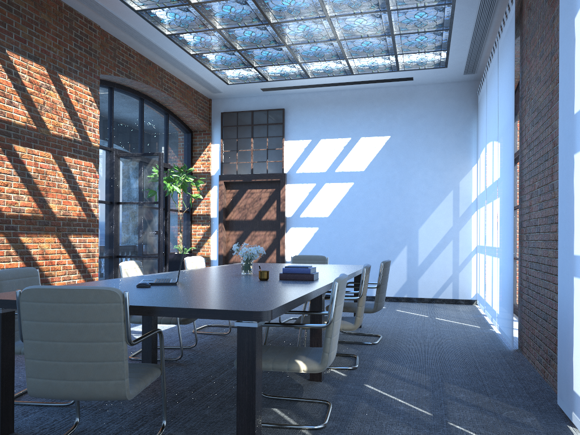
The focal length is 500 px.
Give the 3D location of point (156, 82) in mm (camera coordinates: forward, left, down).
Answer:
(8211, 2192, -2529)

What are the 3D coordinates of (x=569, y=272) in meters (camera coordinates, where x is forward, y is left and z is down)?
(3.18, -1.77, 0.22)

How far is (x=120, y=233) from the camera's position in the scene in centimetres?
784

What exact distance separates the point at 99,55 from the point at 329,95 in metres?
4.41

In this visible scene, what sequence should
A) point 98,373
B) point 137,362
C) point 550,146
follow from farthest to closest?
point 137,362
point 550,146
point 98,373

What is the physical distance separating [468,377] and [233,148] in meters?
7.10

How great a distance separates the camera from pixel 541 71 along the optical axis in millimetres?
4326

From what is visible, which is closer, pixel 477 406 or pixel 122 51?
pixel 477 406

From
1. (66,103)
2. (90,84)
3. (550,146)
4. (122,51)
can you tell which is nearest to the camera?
(550,146)

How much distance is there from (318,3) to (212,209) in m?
5.11

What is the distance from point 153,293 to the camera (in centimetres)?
310

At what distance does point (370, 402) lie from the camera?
3543 millimetres

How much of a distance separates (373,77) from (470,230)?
322 centimetres

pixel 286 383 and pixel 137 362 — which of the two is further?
pixel 137 362

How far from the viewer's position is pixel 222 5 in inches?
243

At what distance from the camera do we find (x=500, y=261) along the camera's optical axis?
607 cm

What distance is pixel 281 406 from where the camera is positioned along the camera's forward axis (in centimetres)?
345

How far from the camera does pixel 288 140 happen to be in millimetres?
9847

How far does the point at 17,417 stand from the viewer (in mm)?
3206

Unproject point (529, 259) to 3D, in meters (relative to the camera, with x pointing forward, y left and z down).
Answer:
(4.77, -2.28, 0.21)

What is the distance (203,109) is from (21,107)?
478cm

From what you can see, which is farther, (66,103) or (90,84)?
(90,84)

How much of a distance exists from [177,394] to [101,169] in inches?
191
